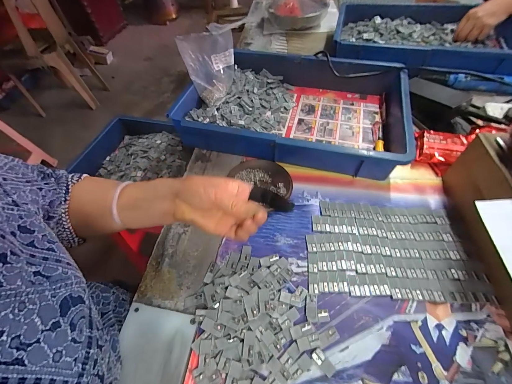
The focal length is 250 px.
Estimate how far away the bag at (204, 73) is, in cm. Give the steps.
Edge pixels: (208, 32), (208, 106)
Real size ~ 15.0 cm
Size in pixels = 106 - 32 = 74 px
Distance from the camera = focal length * real size / size in pixels = 250 * 15.0 / 74 = 50.7 cm
